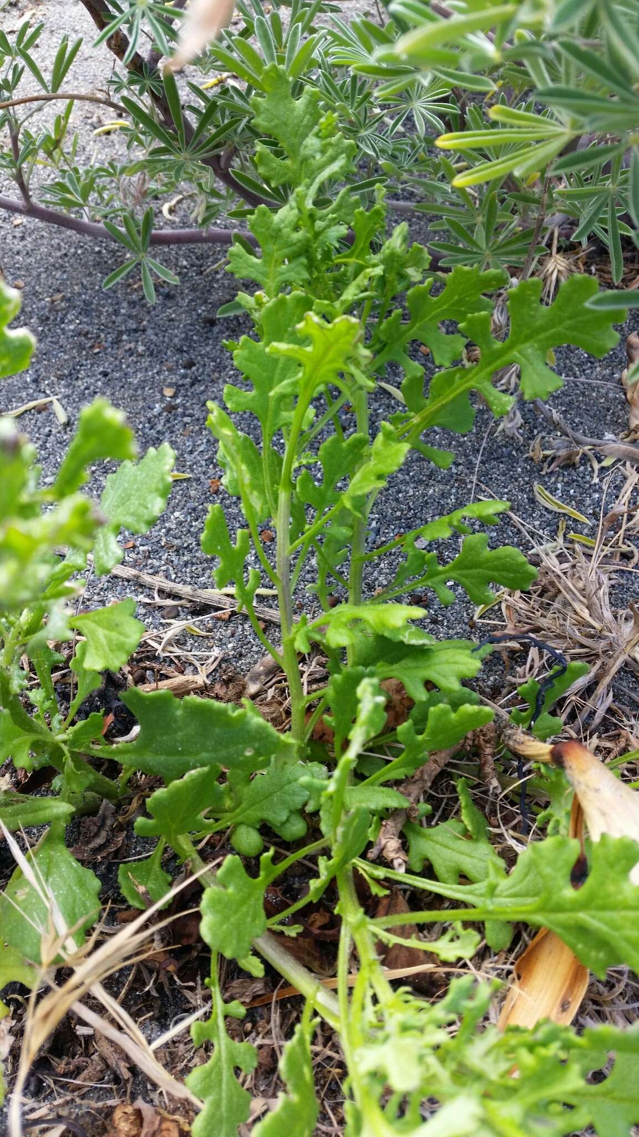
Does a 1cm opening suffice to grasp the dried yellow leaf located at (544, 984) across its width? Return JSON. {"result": false}
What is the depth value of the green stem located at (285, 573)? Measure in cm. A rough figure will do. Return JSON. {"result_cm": 34}
